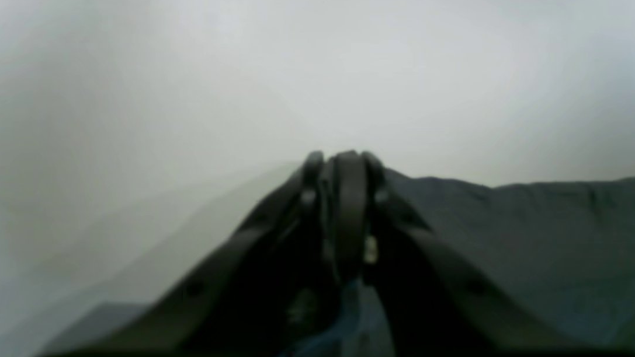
Roughly how far is the spot at 400,50 from the spot at 384,125 in the actual scene? Answer: 32mm
Under 300mm from the camera, the spot at 400,50? Answer yes or no. Answer: Yes
The spot at 228,170 from the spot at 306,133, distance? Answer: 32mm
is the spot at 232,42 closer than 230mm to the camera
Answer yes or no. Answer: Yes
Please report the distance between the lens and the spot at 306,133. Answer: 124mm
Calculate the distance from the spot at 277,162 to the spot at 232,42. Answer: 43mm
For this image, determine the depth of the spot at 228,170. Answer: 114mm
What's the camera depth reading for the spot at 277,162? Answer: 121mm
